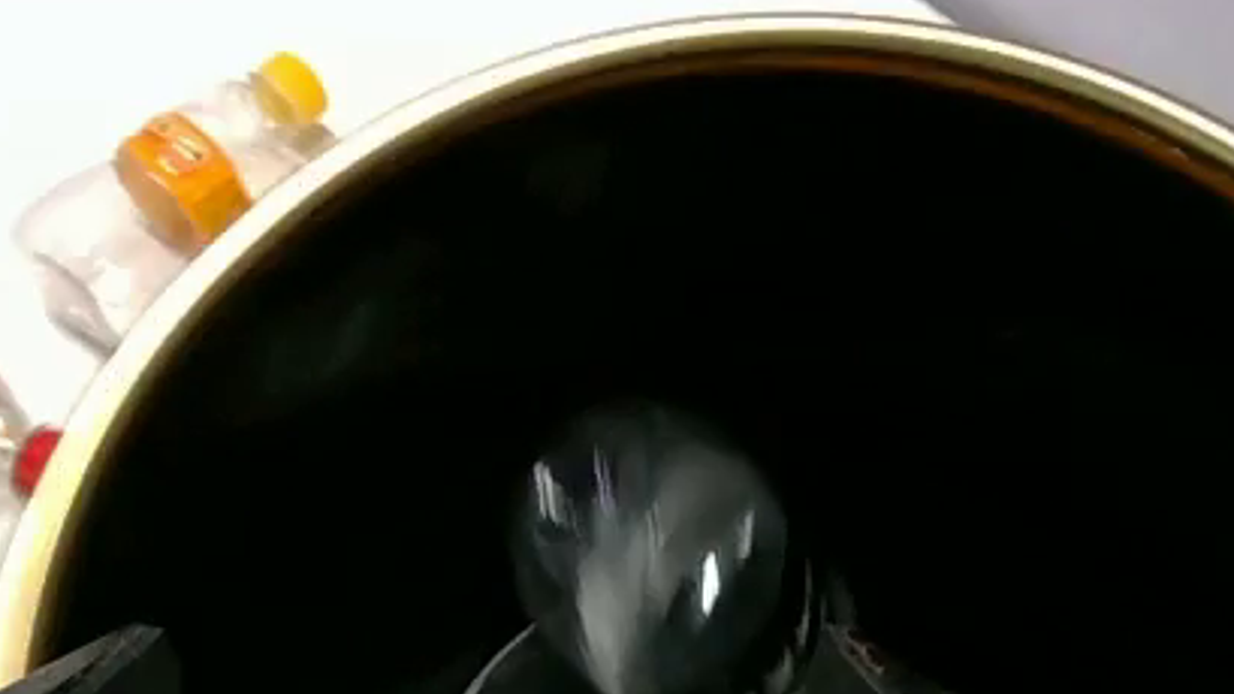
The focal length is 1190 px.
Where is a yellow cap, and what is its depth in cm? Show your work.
Position in the image: (282, 70)
Endpoints: (273, 57), (320, 111)
Size in pixels = sqrt((320 - 273)^2 + (111 - 57)^2) = 72 px
Actual size: about 3.0 cm
Distance from the camera = focal length * actual size / size in pixels = 1190 * 3.0 / 72 = 49.6 cm
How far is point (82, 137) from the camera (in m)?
0.558
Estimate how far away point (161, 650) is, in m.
0.146
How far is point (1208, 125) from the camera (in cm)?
18.8
